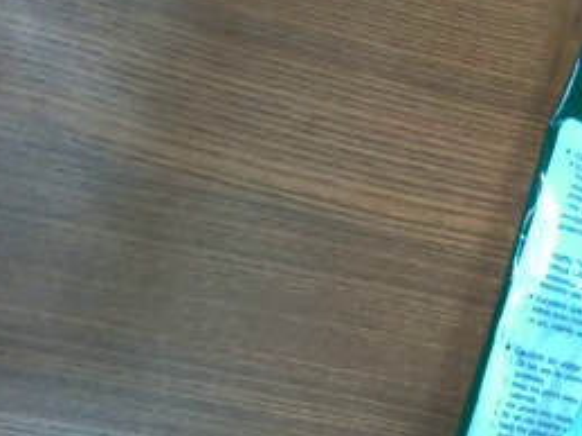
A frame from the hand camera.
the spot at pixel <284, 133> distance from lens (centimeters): 25.1
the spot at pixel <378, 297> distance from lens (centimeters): 24.7
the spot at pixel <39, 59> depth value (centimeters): 25.9
